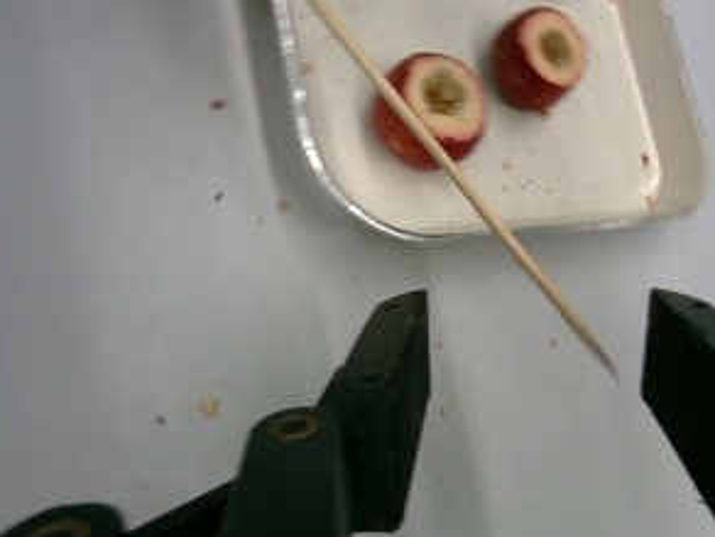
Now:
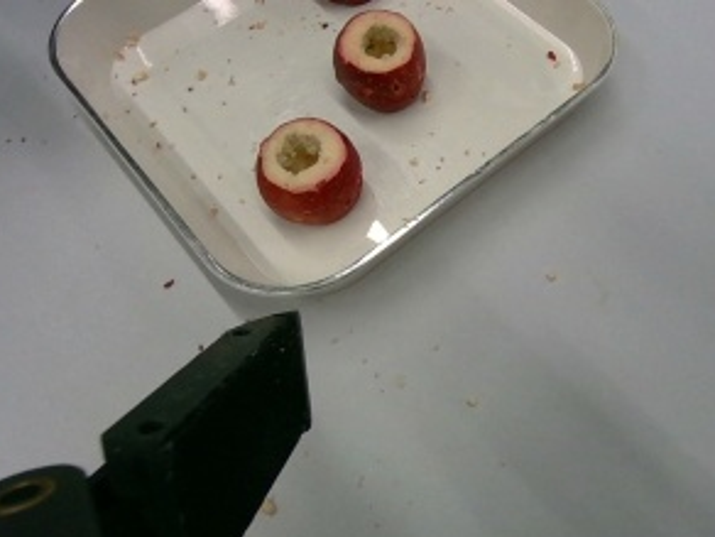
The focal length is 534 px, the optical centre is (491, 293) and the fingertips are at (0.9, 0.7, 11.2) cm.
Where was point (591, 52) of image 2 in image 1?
[675, 182]
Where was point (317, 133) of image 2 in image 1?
[468, 88]
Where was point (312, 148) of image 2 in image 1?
[449, 95]
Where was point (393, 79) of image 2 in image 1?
[545, 89]
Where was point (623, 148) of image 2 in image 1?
[653, 274]
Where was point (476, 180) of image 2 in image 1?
[560, 231]
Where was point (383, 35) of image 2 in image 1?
[556, 43]
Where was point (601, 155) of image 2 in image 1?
[636, 268]
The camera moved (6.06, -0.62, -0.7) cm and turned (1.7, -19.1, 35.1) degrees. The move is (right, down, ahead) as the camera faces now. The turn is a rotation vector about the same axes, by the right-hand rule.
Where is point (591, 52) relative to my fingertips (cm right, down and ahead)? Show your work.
In image 1: (675, 182)
Lens distortion: small
Corrected for the turn = (675, 182) rotated by (-1.7, 19.1, -35.1) degrees = (776, 25)
Shift in x = 776 − 591 = 185 px
Pixels from centre = 776 − 491 = 285 px
Depth = (focal length × move right − pixels from centre × move ahead) ÷ shift = (534 × 6.06 − 285 × (-0.7)) ÷ 185 = (3236.04 − (-199.5)) ÷ 185 = 3435.54 ÷ 185 = 18.6 cm
Right of the camera = (x − centre x) × depth ÷ focal length = (591 − 491) × 18.6 ÷ 534 = 3.5 cm
Down from the camera = (y − centre y) × depth ÷ focal length = (52 − 293) × 18.6 ÷ 534 = -8.4 cm
From the fingertips = (right, down, depth) − fingertips = (3.5, -8.4, 18.6) − (0.9, 0.7, 11.2) = (2.6, -9.1, 7.4) cm
Between the fingers? no
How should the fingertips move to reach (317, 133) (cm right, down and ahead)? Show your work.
In image 1: (468, 88)
Lens distortion: small
Corrected for the turn = (468, 88) rotated by (-1.7, 19.1, -35.1) degrees = (527, 102)
Shift in x = 527 − 317 = 210 px
Pixels from centre = 527 − 491 = 36 px
Depth = (focal length × move right − pixels from centre × move ahead) ÷ shift = (534 × 6.06 − 36 × (-0.7)) ÷ 210 = (3236.04 − (-25.2)) ÷ 210 = 3261.24 ÷ 210 = 15.5 cm
Right of the camera = (x − centre x) × depth ÷ focal length = (317 − 491) × 15.5 ÷ 534 = -5.1 cm
Down from the camera = (y − centre y) × depth ÷ focal length = (133 − 293) × 15.5 ÷ 534 = -4.6 cm
From the fingertips = (right, down, depth) − fingertips = (-5.1, -4.6, 15.5) − (0.9, 0.7, 11.2) = (-6.0, -5.3, 4.3) cm
Between the fingers? no
